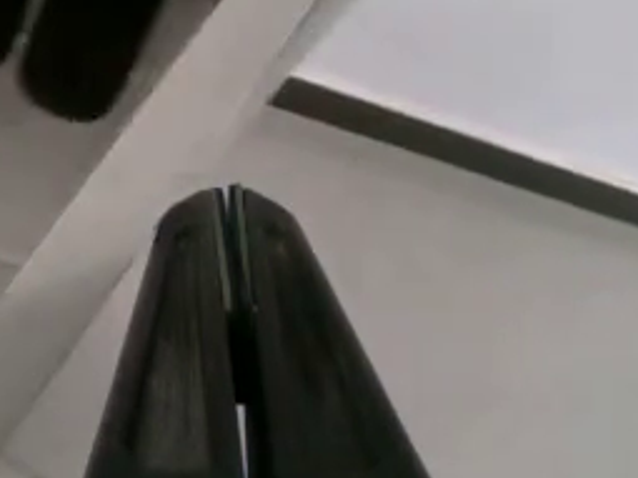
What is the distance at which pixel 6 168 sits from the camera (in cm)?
74.9

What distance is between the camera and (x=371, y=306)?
0.998 metres

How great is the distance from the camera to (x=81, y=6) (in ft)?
1.792

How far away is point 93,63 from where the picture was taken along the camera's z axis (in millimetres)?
566

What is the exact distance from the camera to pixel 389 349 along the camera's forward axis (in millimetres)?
994

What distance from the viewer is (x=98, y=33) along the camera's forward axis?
1.818ft

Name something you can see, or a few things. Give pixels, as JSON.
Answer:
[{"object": "door", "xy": [123, 239]}]
